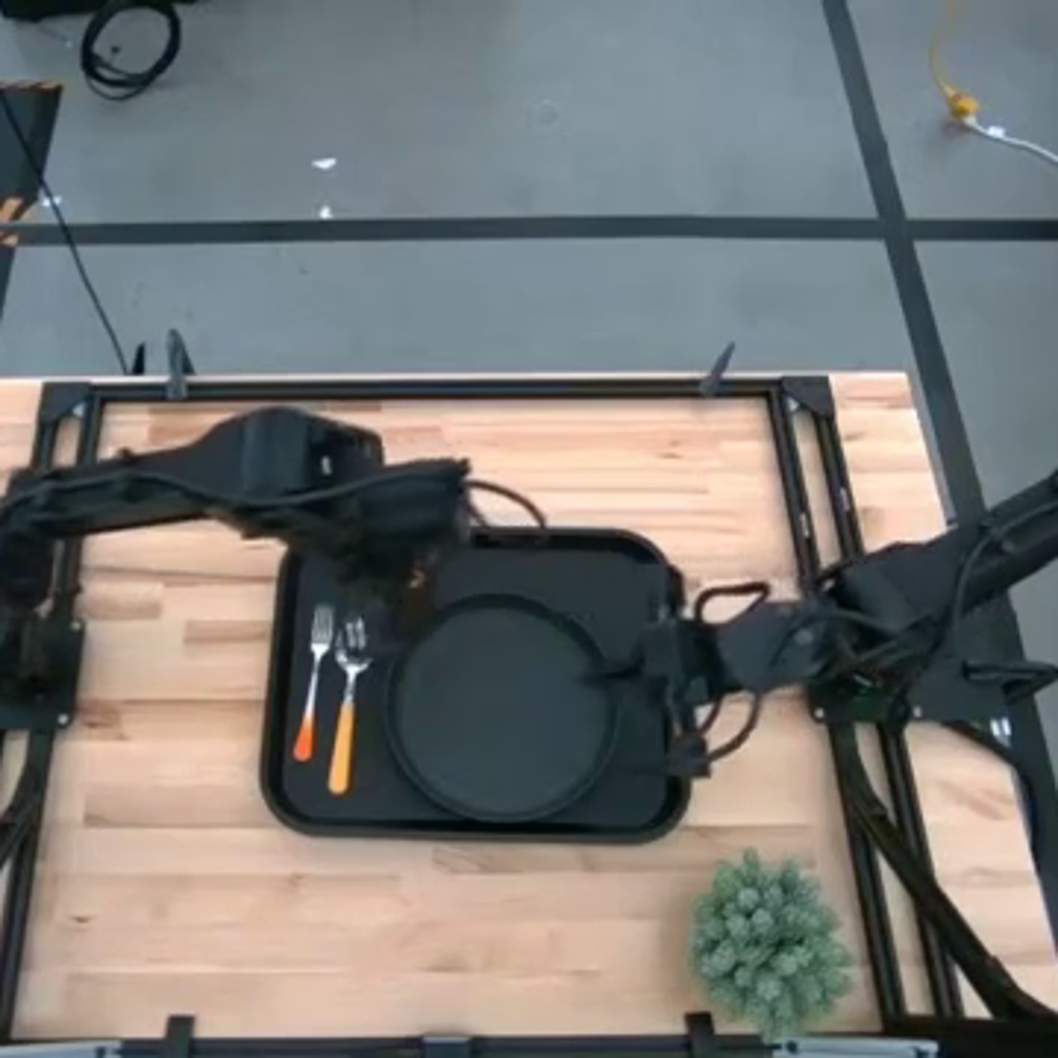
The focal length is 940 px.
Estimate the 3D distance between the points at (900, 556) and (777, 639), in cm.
13.1
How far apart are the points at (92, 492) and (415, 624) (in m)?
0.26
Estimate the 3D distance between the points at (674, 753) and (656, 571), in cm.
15.1
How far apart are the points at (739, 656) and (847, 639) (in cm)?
8.9
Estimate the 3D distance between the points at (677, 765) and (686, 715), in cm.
4.9
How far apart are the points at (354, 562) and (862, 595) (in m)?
0.38
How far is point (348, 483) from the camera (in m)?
0.60
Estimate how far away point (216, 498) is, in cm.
57.6
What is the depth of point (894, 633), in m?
0.69
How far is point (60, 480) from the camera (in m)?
0.63
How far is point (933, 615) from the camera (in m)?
0.69
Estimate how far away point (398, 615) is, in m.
0.71
